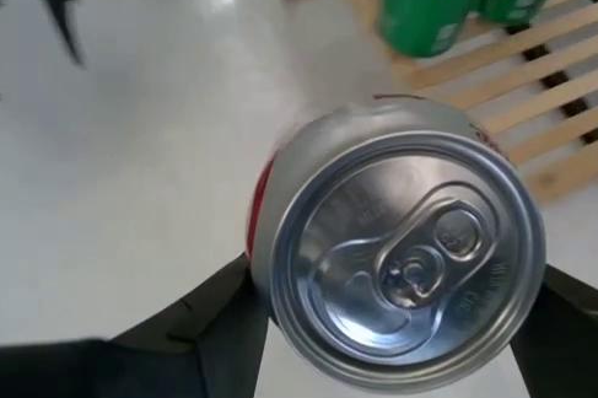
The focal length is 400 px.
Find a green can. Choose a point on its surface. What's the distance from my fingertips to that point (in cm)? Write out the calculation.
Where the fingertips would meet: pixel (389, 272), depth ≈ 10.9 cm
Green can: pixel (424, 9), depth ≈ 25.3 cm
Forward = object depth − fingertip depth = 25.3 − 10.9 = 14.4 cm
Right of the fingertips ≈ 3.6 cm
Down from the fingertips ≈ -14.3 cm
Distance = √(forward² + right² + down²) = √(14.4² + 3.6² + (-14.3)²) = 20.6 cm
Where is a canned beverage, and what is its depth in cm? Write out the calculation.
Position in the image: (394, 237)
Edges: (316, 120), (473, 370)
Apparent size = √((473 − 316)² + (370 − 120)²) = 295 px
True size ≈ 6.4 cm
Depth = focal length × true size ÷ apparent size = 400 × 6.4 ÷ 295 = 8.7 cm
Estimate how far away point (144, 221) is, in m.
0.419
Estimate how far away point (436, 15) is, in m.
0.255
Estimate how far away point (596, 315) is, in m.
0.068
